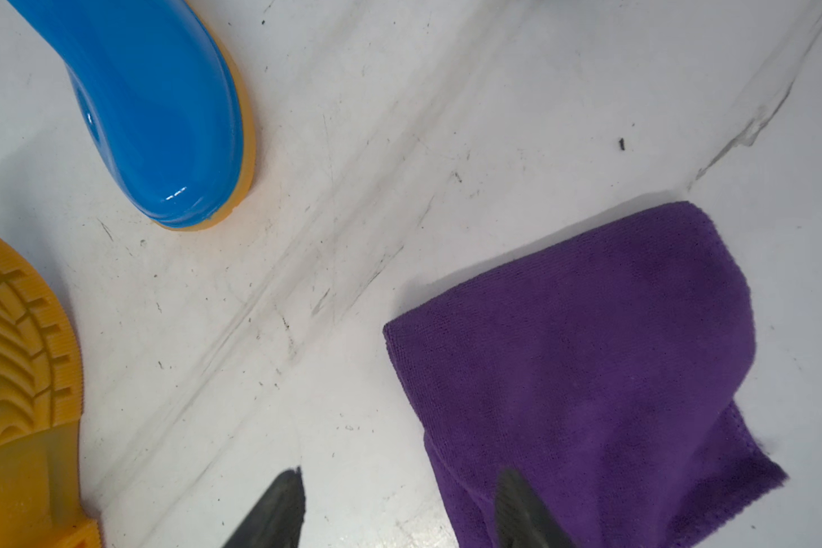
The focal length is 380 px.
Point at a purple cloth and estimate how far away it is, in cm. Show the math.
Position in the image: (576, 358)
Edge pixels: (439, 489), (746, 376)
Apparent size = sqrt((746 - 439)^2 + (489 - 376)^2) = 327 px
Actual size: about 13.8 cm
Distance = focal length * actual size / apparent size = 380 * 13.8 / 327 = 16.0 cm
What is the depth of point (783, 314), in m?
0.167
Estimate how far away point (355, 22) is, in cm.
21.2
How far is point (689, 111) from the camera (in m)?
0.179
